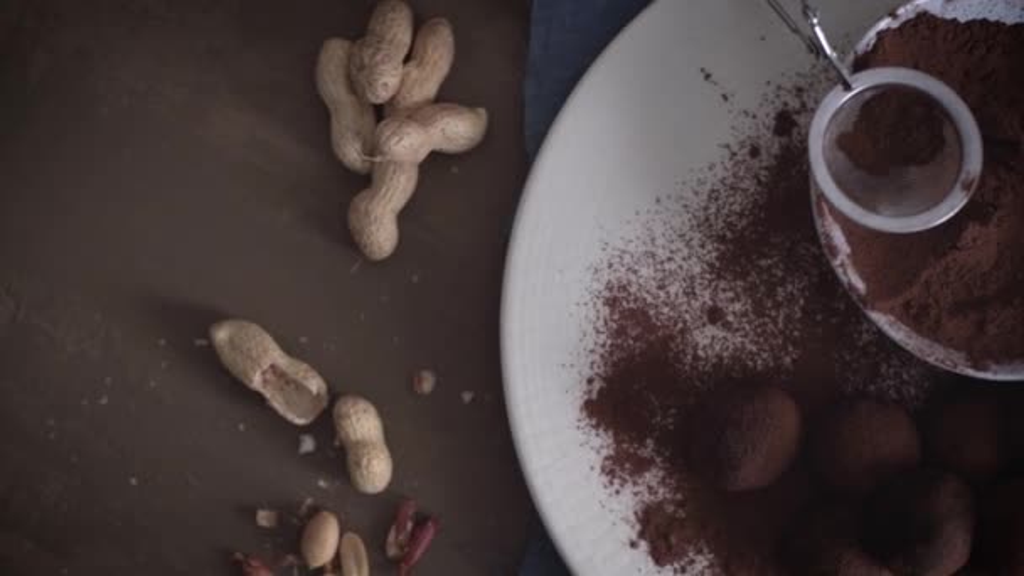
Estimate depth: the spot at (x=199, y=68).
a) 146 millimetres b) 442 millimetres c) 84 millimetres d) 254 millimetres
b
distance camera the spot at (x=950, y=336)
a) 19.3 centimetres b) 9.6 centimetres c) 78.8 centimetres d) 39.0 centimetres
d
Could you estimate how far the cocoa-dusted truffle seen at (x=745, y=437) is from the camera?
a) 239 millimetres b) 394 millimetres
b
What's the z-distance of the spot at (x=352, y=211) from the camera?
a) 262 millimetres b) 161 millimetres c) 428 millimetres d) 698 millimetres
c
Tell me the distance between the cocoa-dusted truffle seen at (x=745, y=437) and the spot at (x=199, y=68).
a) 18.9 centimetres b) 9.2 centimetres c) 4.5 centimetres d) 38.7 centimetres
a
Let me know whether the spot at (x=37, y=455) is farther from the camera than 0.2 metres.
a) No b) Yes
b
